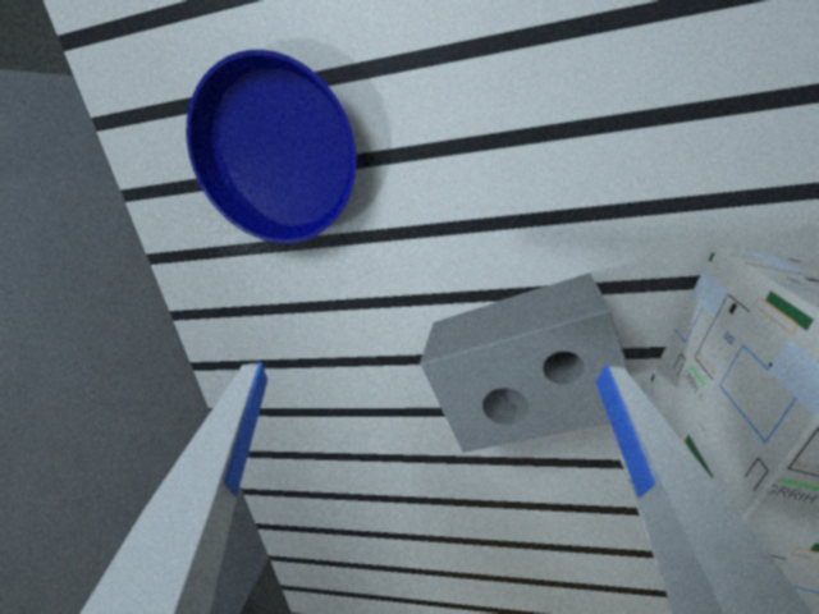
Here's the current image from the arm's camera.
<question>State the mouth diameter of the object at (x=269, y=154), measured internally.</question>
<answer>about 7.0cm</answer>
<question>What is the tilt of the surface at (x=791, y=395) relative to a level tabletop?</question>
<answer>about 90°</answer>
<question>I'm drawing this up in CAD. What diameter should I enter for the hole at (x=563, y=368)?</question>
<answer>about 1.5cm</answer>
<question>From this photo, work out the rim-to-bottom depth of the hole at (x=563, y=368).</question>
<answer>about 2.0cm</answer>
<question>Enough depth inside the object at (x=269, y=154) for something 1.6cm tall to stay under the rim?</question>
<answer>nope</answer>
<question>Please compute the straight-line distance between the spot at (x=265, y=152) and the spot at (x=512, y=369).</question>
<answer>about 13.7cm</answer>
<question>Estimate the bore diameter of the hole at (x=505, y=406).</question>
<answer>about 1.8cm</answer>
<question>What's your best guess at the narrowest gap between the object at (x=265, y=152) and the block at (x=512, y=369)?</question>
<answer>about 6.4cm</answer>
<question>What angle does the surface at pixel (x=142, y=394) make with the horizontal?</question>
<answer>about 90°</answer>
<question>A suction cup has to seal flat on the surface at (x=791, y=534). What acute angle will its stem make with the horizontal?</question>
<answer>about 90°</answer>
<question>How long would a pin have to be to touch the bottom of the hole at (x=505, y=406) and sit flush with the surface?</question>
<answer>about 0.9cm</answer>
